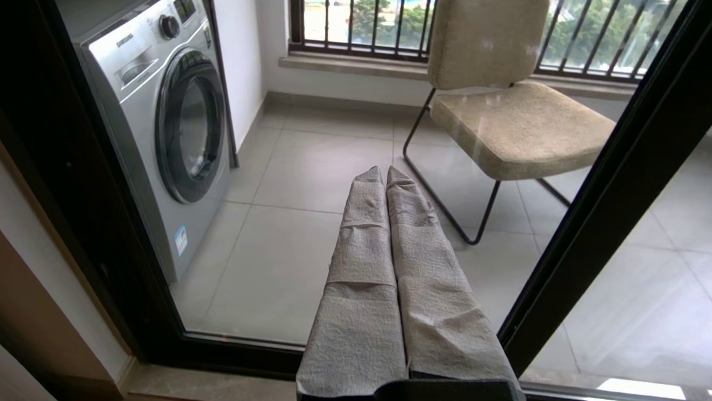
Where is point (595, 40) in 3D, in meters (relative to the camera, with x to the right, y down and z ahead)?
(1.153, -0.769, 1.951)

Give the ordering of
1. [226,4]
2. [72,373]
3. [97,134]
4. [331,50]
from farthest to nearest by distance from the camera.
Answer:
[331,50] → [226,4] → [72,373] → [97,134]

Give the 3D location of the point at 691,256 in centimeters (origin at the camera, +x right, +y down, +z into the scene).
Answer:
(132.5, 22.3, 158.2)

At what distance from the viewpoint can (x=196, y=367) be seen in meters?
1.119

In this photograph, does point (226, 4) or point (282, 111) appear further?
point (282, 111)

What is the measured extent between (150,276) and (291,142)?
1.104m

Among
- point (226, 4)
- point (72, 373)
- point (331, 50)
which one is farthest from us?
point (331, 50)

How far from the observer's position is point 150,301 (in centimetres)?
100.3

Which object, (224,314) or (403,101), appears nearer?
(224,314)

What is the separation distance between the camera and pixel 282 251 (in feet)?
4.870

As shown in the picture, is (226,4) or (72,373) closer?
(72,373)

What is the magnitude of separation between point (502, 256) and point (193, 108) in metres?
1.216

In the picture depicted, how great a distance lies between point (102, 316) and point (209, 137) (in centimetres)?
65.9

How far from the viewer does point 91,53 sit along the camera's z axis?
814 mm

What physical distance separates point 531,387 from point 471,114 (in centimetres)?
95.7

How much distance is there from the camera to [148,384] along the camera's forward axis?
1.077 meters

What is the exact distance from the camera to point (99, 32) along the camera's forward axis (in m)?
0.840

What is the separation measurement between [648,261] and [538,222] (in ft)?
1.373

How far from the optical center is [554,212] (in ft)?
5.696

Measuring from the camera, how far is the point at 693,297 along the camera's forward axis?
1445 millimetres

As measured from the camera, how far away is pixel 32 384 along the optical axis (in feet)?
3.031

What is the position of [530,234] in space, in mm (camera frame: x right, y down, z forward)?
(711, 143, 1643)

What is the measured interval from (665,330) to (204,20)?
181.7cm
